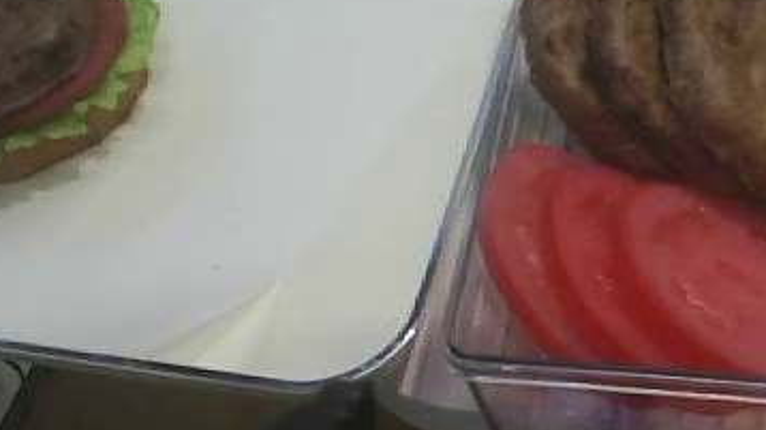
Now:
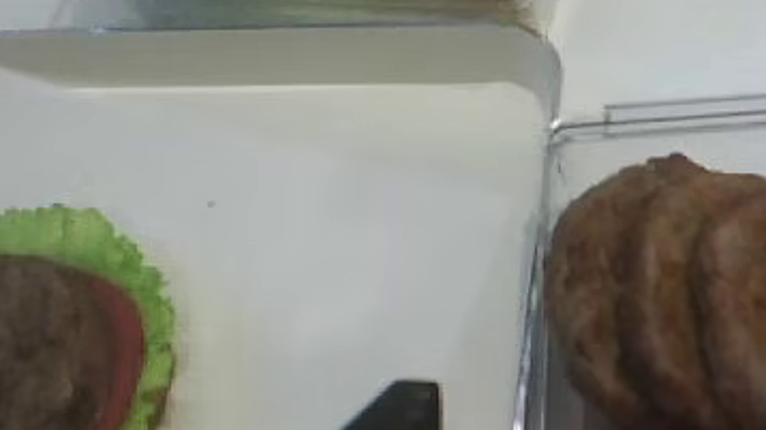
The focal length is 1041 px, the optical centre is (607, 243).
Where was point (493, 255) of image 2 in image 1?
[469, 31]
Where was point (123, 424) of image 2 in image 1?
[94, 93]
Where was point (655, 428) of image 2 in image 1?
[608, 132]
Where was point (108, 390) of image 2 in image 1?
[87, 51]
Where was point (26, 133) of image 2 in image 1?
out of view
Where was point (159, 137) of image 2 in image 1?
out of view
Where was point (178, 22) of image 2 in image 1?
out of view
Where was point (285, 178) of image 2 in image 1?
out of view
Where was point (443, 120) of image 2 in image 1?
out of view
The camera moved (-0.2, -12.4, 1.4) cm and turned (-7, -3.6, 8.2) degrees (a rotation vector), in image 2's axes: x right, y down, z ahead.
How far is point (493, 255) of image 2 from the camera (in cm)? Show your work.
Same point in image 1: (469, 31)
Lens distortion: small
With the camera's turn undone = (469, 31) rotated by (7, 3.6, -8.2) degrees = (493, -85)
Disparity in y = -85 - 255 = -340 px
Pixels from centre = -85 - 243 = -328 px
Depth = (focal length × move down - pixels from centre × move ahead) / disparity = (1041 × (-12.4) - (-328) × 1.4) / (-340) = (-12908.4 - (-459.2)) / (-340) = -12449.2 / (-340) = 36.6 cm
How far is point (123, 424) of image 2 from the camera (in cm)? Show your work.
Same point in image 1: (94, 93)
Lens distortion: small
With the camera's turn undone = (94, 93) rotated by (7, 3.6, -8.2) degrees = (138, 37)
Disparity in y = 37 - 424 = -387 px
Pixels from centre = 37 - 243 = -206 px
Depth = (focal length × move down - pixels from centre × move ahead) / disparity = (1041 × (-12.4) - (-206) × 1.4) / (-387) = (-12908.4 - (-288.4)) / (-387) = -12620 / (-387) = 32.6 cm
